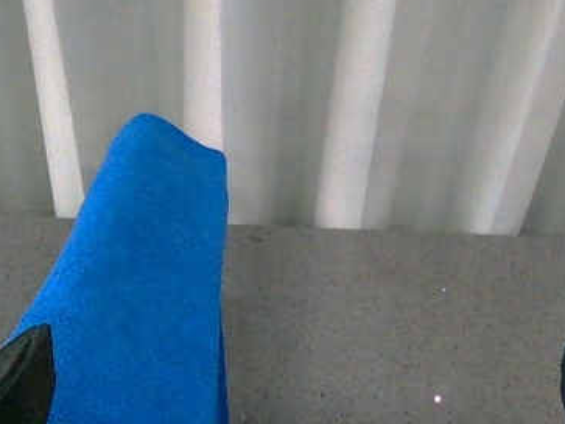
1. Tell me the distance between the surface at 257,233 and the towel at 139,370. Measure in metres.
0.373 m.
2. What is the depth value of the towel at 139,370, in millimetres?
294 mm.
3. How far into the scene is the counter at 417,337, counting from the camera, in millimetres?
534 mm.
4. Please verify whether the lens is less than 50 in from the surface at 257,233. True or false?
True.
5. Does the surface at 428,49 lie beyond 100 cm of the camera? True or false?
False.
